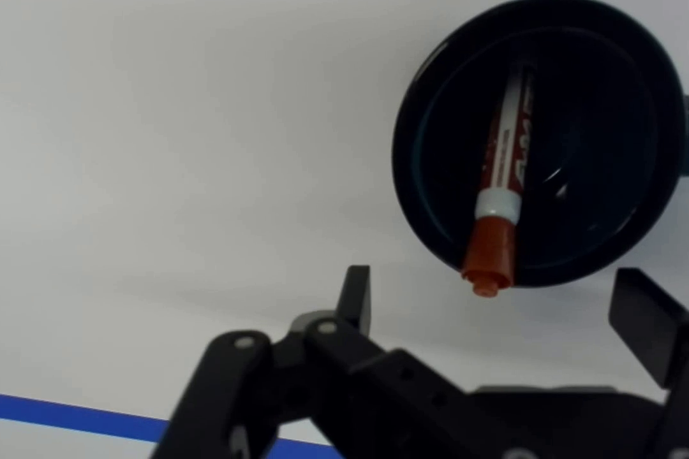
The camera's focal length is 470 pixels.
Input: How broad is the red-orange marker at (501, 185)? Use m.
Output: Something like 0.017 m.
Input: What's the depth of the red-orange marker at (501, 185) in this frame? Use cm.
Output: I'd estimate 17.8 cm.
